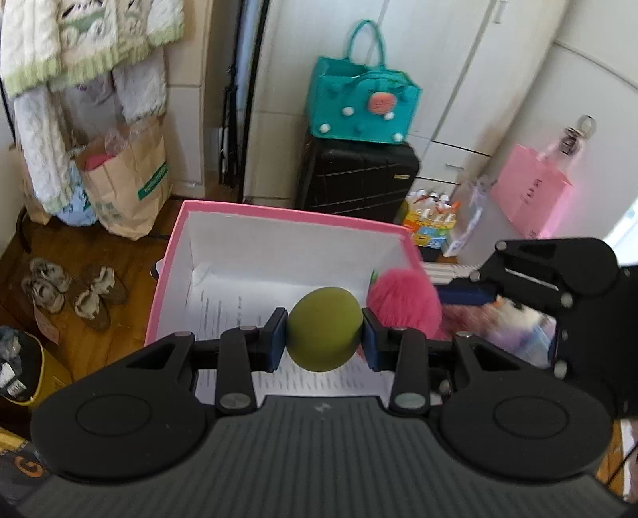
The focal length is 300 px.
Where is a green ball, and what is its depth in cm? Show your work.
Pixel: (324, 322)
Opposite edges: (287, 327), (360, 331)
Size in the image = sqrt((360 - 287)^2 + (331 - 327)^2) = 73 px
Real size: about 3.3 cm
Distance from the camera = focal length * real size / size in the image = 300 * 3.3 / 73 = 13.6 cm
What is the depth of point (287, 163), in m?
1.06
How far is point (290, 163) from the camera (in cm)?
106.6
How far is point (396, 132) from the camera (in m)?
0.82
